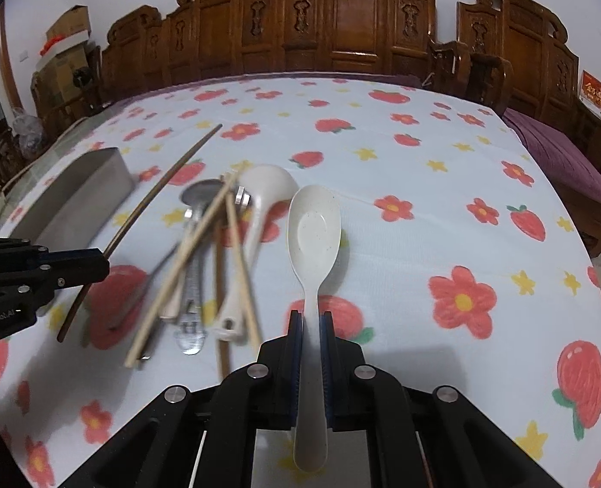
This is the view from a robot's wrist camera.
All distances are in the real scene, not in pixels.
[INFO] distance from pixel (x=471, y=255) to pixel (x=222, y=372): 20 centimeters
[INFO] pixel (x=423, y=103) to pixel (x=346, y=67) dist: 77 centimeters
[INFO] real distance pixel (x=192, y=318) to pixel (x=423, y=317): 15 centimeters
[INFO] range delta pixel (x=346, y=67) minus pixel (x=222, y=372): 84 centimeters
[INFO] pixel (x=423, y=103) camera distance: 40 centimeters
